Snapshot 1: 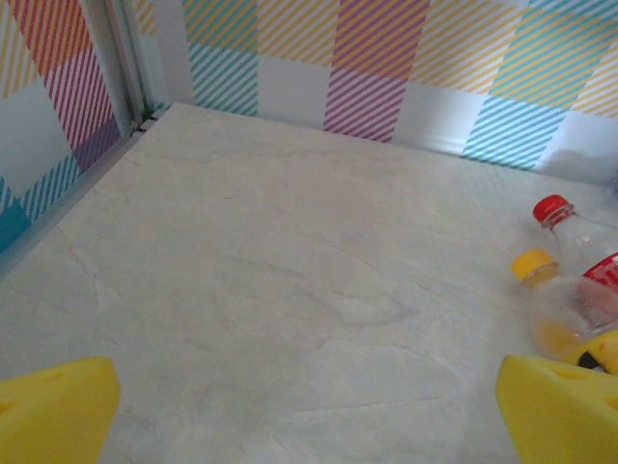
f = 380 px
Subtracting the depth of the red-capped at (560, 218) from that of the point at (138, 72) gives 0.134 m.
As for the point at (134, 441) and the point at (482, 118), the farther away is the point at (482, 118).
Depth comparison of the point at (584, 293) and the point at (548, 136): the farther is the point at (548, 136).
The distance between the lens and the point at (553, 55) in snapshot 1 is 0.373 m.
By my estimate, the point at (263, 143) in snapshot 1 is 0.452 m from the camera.
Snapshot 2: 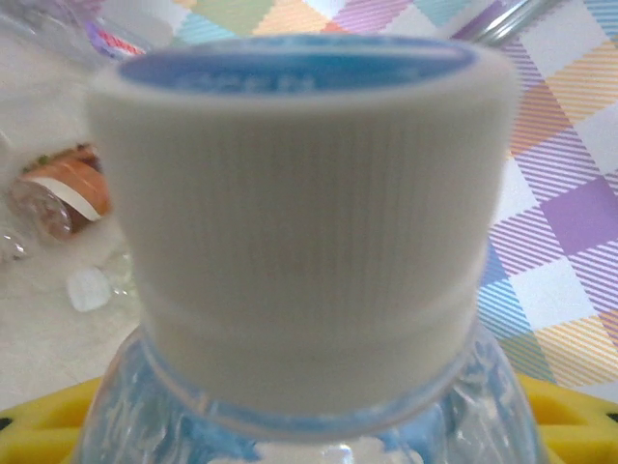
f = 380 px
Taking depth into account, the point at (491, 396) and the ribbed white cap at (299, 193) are 0.057 m apart.
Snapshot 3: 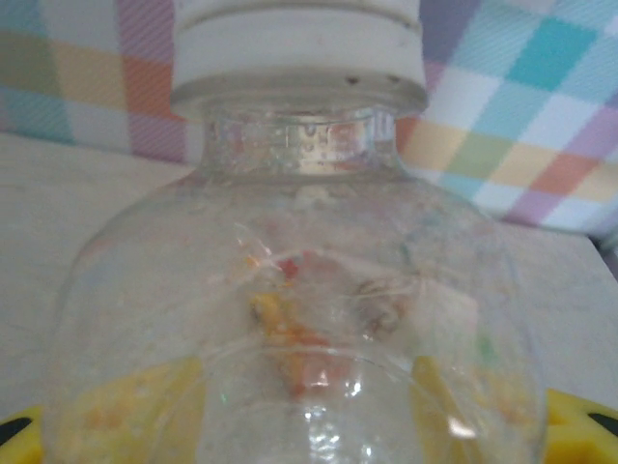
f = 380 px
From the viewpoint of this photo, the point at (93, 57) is 0.507 m away.
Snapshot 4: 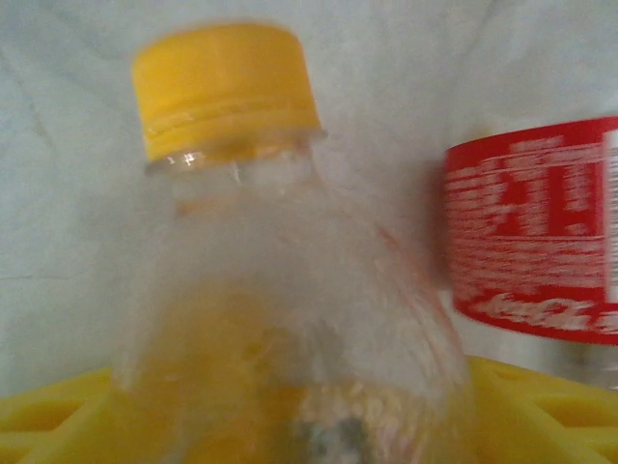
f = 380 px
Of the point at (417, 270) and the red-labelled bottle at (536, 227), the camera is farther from the point at (417, 270).
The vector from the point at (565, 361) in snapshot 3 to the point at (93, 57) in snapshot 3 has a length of 0.800 m.
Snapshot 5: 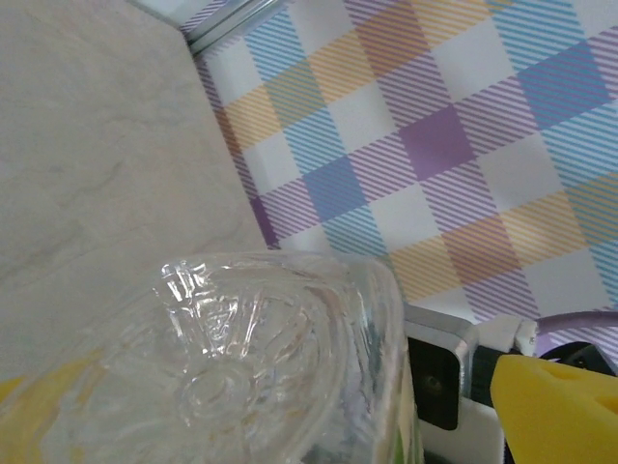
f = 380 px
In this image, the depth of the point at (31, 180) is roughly 0.302 m.
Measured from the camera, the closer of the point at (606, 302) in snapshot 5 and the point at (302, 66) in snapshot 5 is the point at (606, 302) in snapshot 5.
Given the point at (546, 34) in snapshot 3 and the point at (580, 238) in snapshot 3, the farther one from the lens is the point at (580, 238) in snapshot 3.
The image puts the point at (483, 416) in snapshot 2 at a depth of 0.065 m.
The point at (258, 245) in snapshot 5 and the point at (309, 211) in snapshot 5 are 0.120 m apart.
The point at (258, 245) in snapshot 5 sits 0.593 m from the camera.
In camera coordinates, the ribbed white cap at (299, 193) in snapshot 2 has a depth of 0.089 m.
